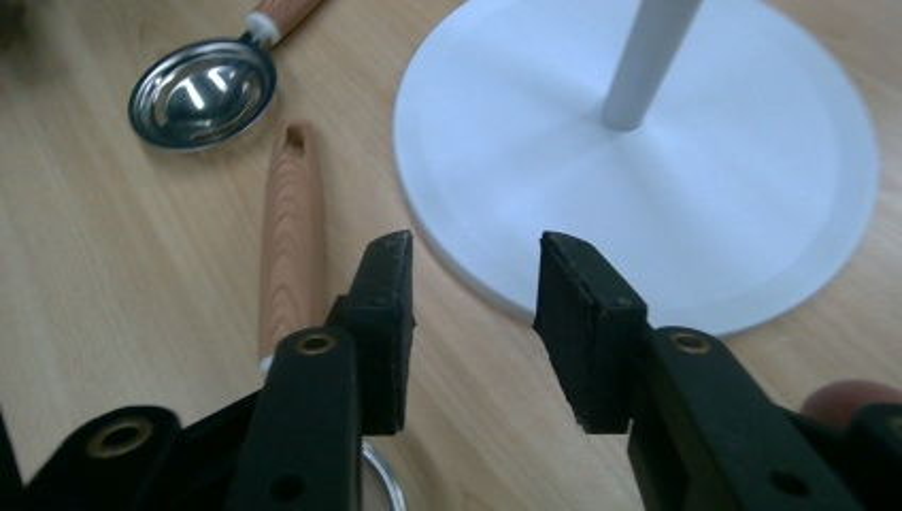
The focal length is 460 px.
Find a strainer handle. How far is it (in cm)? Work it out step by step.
Position in the image: (290, 226)
Edges: (263, 240), (326, 241)
Size in pixels = sqrt((326 - 263)^2 + (241 - 240)^2) = 63 px
Physical size: about 2.5 cm
Distance from the camera = focal length * physical size / size in pixels = 460 * 2.5 / 63 = 18.3 cm
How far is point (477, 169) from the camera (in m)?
0.202
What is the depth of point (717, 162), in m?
0.196
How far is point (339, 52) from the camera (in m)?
0.248
